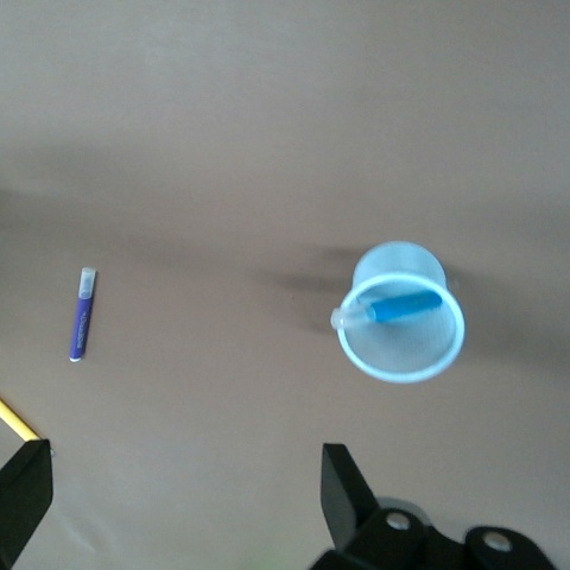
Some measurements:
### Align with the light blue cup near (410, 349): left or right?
Right.

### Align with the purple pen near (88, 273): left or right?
Left.

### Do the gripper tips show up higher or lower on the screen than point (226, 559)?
Higher.

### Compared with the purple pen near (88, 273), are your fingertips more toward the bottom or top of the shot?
Bottom.

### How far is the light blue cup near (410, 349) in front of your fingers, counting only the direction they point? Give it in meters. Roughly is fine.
0.22 meters.

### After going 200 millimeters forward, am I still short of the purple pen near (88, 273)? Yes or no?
Yes.

